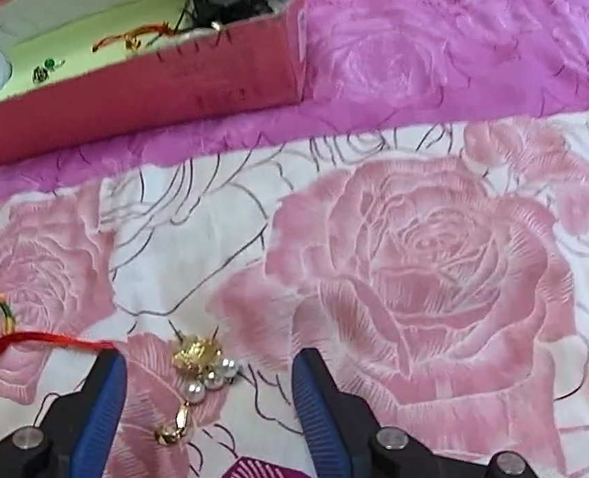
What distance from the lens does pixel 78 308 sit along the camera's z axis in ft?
0.509

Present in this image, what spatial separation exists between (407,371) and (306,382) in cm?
3.6

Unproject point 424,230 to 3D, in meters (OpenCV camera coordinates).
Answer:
(0.049, -0.003, 0.154)

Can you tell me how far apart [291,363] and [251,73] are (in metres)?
0.138

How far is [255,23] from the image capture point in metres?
0.175

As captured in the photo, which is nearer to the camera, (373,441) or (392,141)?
(373,441)

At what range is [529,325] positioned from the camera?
0.405ft

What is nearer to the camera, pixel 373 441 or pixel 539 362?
pixel 373 441

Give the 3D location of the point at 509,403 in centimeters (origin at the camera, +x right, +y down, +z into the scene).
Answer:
(6.8, 4.8, 11.0)

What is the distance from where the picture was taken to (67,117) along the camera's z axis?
0.657 ft

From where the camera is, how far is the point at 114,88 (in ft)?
0.622

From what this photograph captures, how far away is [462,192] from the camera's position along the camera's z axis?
0.531ft

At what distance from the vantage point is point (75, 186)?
7.88 inches

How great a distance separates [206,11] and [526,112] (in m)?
0.207

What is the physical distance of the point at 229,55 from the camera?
186mm

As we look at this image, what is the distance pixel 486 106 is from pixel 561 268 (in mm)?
97

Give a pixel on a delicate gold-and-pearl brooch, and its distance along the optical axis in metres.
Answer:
(206,367), 0.133 metres

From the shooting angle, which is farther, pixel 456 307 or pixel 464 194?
pixel 464 194
